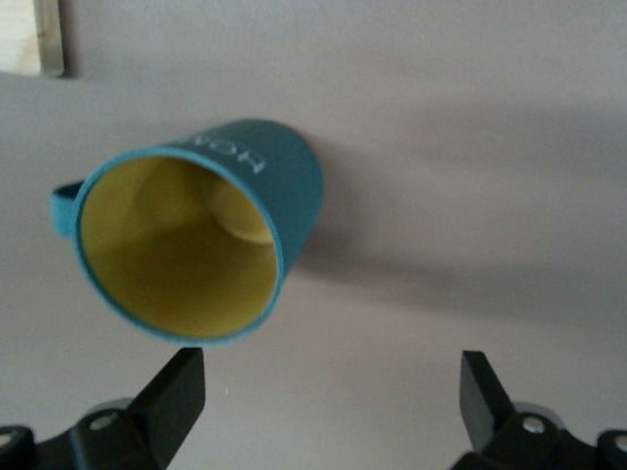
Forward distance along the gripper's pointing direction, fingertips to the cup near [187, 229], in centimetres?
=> Approximately 7.5 cm
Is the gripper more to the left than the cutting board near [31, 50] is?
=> No
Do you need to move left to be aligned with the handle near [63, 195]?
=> Yes
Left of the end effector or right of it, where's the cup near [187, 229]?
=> Left
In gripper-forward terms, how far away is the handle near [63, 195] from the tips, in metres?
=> Approximately 0.031 m
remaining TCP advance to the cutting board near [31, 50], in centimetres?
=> Approximately 7.9 cm
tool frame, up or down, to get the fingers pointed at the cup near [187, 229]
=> Up
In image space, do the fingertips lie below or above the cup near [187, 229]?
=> Below
